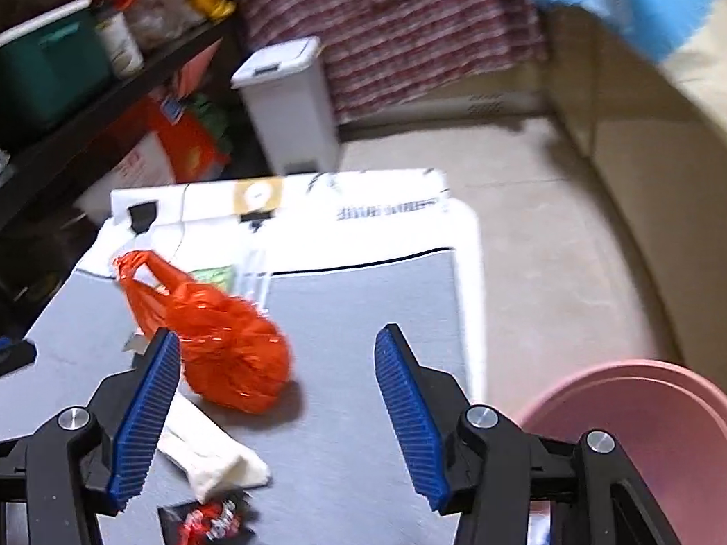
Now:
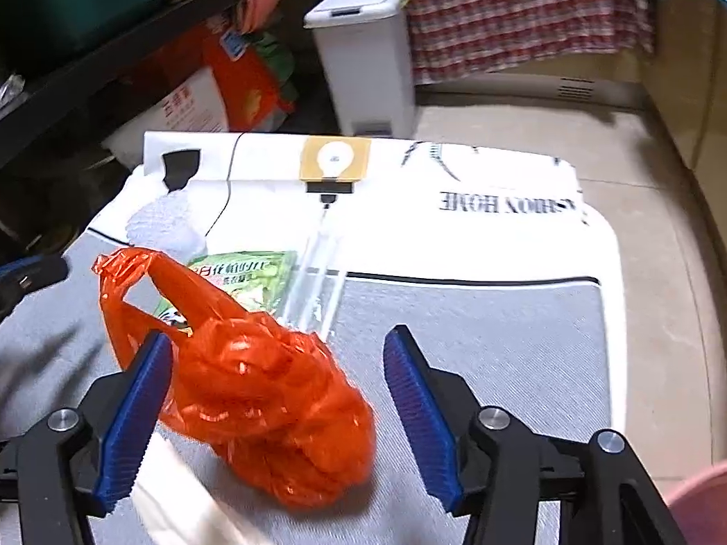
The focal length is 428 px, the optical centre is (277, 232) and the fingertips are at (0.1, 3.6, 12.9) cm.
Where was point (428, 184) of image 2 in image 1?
[327, 204]
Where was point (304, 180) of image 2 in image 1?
[237, 214]
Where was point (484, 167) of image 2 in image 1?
[369, 185]
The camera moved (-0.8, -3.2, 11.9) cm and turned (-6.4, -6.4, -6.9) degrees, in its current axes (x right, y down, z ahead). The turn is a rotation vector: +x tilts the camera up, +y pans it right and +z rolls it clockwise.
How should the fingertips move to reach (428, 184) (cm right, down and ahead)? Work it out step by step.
In image 1: (327, 204)
Lens distortion: too large to triangulate
Depth ≈ 30.9 cm
Right of the camera ≈ 11.5 cm
Down from the camera ≈ -3.7 cm
Offset = (right, down, depth) − fingertips = (11.5, -3.7, 30.9) − (0.1, 3.6, 12.9) = (11.4, -7.3, 18.0) cm
Between the fingers? no
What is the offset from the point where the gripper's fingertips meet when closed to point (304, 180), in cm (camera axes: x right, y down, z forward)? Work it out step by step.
In image 1: (237, 214)
Lens distortion: small
Corrected for the turn = (237, 214) rotated by (6.4, 6.4, 6.9) degrees = (290, 164)
Parallax in y = 164 − 180 = -16 px
Pixels from centre = 164 − 232 = -68 px
Depth = (focal length × move down − pixels from centre × move ahead) / parallax = (428 × (-3.2) − (-68) × 11.9) / (-16) = (-1369.6 − (-809.2)) / (-16) = -560.4 / (-16) = 35.0 cm
Right of the camera = (x − centre x) × depth / focal length = (304 − 277) × 35.0 / 428 = 2.2 cm
Down from the camera = (y − centre y) × depth / focal length = (180 − 232) × 35.0 / 428 = -4.3 cm
Offset = (right, down, depth) − fingertips = (2.2, -4.3, 35.0) − (0.1, 3.6, 12.9) = (2.1, -7.9, 22.1) cm
Between the fingers? no
